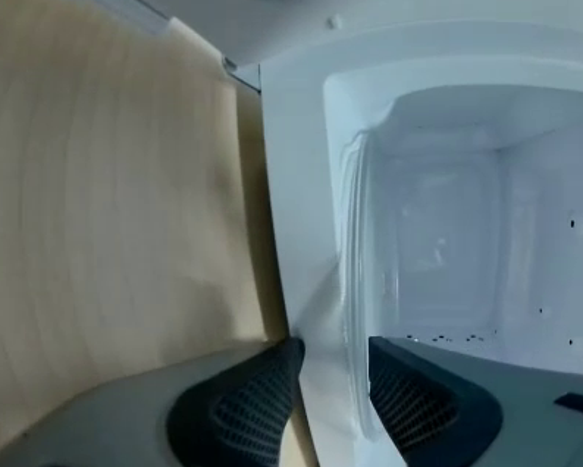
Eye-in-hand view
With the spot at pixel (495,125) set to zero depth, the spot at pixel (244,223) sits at -49 mm.
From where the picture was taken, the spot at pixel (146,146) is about 65 mm away.
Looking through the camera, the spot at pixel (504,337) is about 210 mm away.
